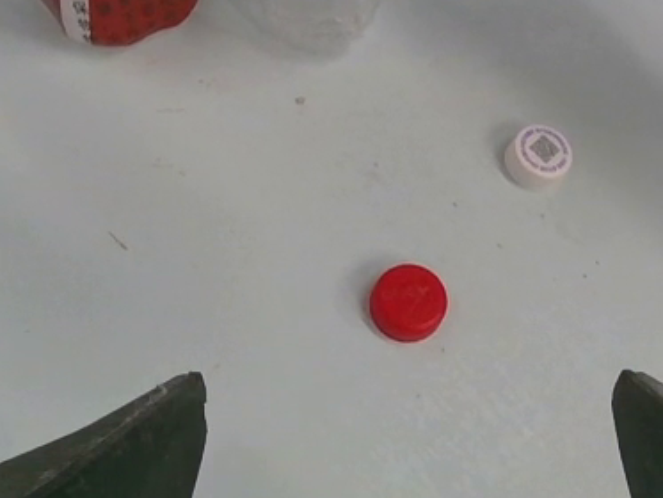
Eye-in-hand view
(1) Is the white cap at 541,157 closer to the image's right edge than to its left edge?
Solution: yes
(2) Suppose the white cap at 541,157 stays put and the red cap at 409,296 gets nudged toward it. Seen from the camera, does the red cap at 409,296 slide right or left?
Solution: right
